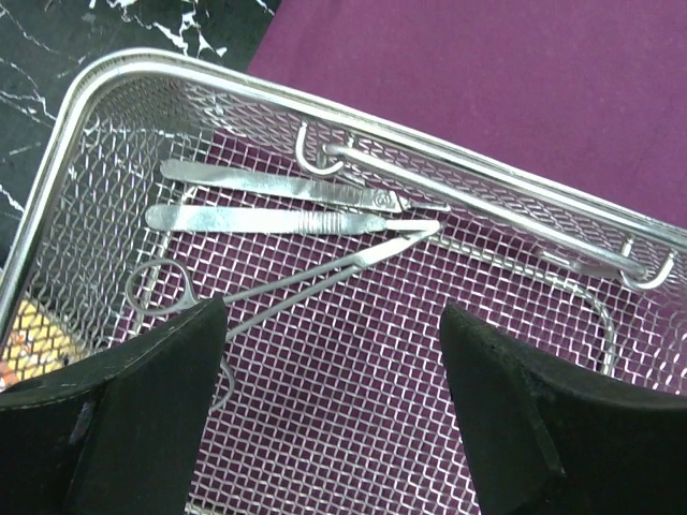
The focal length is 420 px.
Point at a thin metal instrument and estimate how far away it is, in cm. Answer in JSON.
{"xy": [232, 177], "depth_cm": 18.4}
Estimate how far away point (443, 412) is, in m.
0.190
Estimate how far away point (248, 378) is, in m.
0.189
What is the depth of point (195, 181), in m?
0.182
